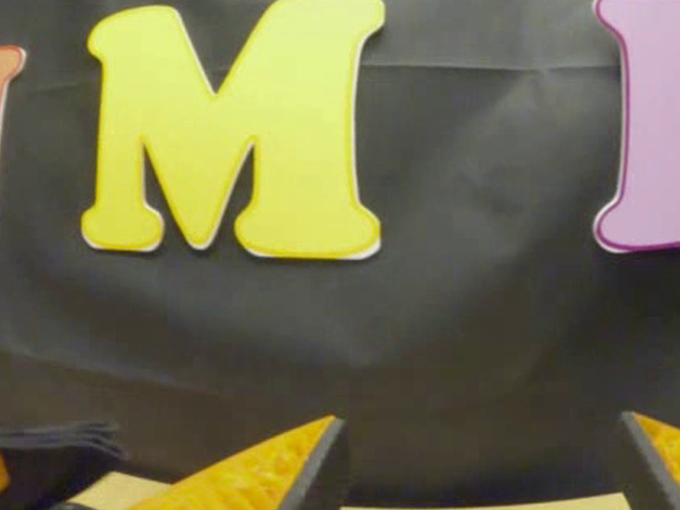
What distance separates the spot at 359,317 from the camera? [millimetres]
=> About 589 millimetres.
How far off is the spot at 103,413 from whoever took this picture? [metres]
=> About 0.697 metres.
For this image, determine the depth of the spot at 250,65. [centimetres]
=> About 55.7 centimetres.
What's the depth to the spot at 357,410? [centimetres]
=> About 62.7 centimetres.
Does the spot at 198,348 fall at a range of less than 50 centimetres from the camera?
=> Nope.
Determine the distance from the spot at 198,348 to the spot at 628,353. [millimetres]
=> About 534 millimetres.
